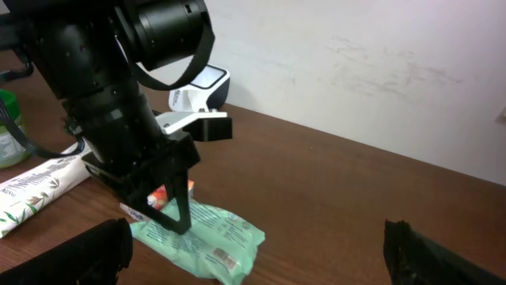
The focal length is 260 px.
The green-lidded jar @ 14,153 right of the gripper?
no
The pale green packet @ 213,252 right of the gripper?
no
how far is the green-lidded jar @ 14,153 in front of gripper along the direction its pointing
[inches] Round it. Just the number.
8
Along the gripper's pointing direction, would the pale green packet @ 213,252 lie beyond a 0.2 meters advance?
no
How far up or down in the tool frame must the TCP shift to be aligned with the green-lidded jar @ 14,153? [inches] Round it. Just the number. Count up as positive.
-3
